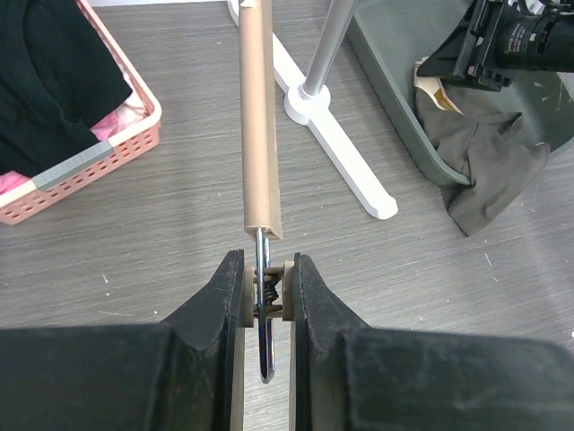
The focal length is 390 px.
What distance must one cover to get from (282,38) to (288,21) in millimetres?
34

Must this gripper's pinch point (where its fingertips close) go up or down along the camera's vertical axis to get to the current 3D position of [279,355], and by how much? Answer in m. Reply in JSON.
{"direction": "down", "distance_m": 0.140}

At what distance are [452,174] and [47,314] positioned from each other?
490 millimetres

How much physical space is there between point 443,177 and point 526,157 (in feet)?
0.340

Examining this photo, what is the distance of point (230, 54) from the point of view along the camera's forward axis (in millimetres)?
536

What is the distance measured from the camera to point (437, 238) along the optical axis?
1.709ft

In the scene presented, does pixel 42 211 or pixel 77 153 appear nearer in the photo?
pixel 77 153

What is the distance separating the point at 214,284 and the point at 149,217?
375 mm

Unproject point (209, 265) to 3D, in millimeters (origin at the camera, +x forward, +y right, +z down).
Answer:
(452, -91, 58)

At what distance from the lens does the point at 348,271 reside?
0.484 meters

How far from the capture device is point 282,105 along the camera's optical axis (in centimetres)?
52.8

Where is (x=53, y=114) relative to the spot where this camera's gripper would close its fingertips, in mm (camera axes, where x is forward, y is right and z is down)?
(225, -224, -119)

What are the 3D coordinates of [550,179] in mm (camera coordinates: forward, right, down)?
(586, 390, -54)

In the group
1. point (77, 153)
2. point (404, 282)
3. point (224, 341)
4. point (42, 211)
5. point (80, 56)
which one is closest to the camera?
point (224, 341)

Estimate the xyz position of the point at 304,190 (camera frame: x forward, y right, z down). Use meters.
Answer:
(0.502, 0.022, -0.032)

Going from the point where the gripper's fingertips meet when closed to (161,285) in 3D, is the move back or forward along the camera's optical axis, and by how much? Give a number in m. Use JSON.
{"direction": "forward", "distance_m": 0.286}

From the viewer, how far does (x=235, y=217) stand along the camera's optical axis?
1.554 ft

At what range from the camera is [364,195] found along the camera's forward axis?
49.6 cm

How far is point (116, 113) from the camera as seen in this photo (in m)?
0.419

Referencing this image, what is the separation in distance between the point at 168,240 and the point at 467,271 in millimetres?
385

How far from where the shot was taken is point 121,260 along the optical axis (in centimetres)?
43.3

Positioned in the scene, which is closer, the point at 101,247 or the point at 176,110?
the point at 101,247

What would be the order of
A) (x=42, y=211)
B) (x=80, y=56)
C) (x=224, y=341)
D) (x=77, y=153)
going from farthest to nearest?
1. (x=42, y=211)
2. (x=80, y=56)
3. (x=77, y=153)
4. (x=224, y=341)

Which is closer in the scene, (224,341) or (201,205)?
(224,341)

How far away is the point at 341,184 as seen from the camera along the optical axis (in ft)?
1.687

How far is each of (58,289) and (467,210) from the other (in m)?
0.504

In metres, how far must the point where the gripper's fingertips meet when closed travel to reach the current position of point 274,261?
0.322
